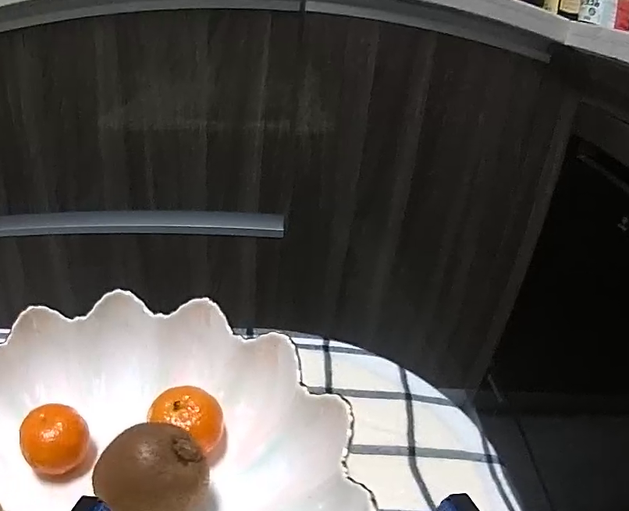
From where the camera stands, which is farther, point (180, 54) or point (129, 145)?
point (129, 145)

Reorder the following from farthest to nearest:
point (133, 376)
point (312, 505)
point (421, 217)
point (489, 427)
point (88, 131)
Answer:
point (489, 427) > point (421, 217) > point (88, 131) > point (133, 376) > point (312, 505)

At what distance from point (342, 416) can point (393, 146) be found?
517 millimetres

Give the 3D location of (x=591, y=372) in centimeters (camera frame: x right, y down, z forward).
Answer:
(37.5, 13.4, 55.7)

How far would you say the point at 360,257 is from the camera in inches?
30.43

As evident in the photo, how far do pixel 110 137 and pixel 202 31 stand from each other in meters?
0.20

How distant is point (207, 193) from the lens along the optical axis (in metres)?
0.71

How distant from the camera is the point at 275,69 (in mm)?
624

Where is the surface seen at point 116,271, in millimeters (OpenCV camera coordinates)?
(-325, 16, 751)

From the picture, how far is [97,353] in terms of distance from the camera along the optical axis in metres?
0.30

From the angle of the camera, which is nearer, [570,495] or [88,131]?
[570,495]

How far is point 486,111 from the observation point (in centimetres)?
66.2

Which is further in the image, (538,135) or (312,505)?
(538,135)

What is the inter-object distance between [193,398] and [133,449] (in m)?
0.06

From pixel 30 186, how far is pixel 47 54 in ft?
0.71

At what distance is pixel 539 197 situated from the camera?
71.5 centimetres

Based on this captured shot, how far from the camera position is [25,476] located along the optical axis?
0.790 feet

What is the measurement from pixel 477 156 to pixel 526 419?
425 millimetres

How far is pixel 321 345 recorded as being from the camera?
39.9 cm

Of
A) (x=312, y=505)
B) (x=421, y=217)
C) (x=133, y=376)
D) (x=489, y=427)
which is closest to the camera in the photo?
(x=312, y=505)

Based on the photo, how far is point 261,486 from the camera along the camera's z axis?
0.839ft

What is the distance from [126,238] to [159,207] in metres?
0.08

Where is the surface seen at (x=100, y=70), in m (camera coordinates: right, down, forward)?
(-0.285, -0.275, 0.596)
